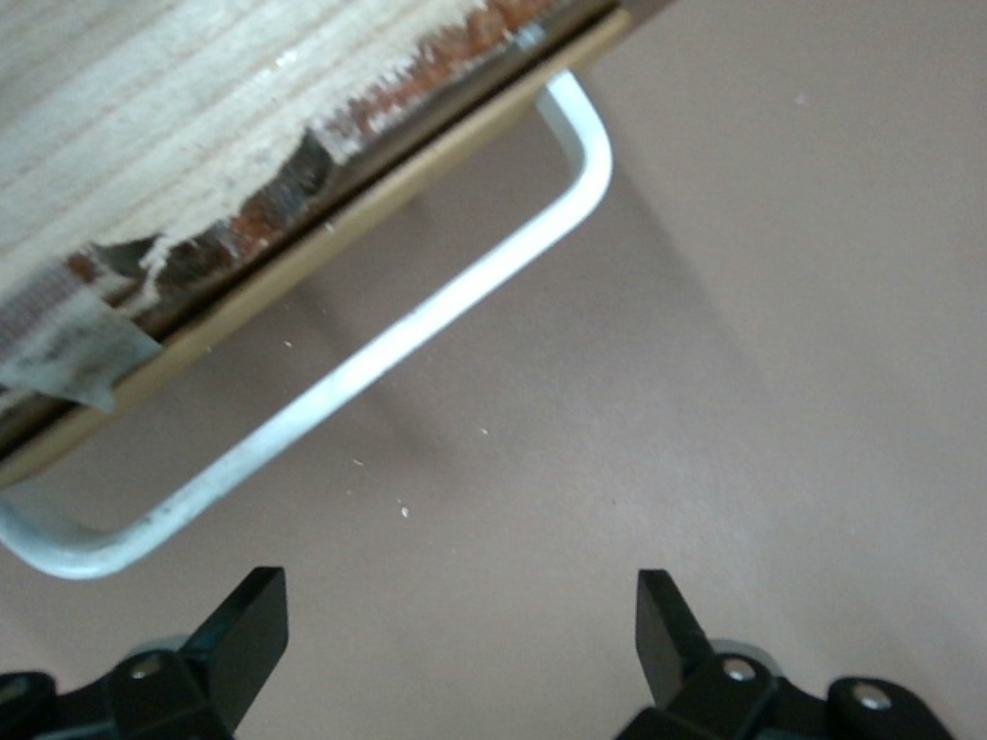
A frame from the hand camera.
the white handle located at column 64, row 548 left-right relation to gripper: left
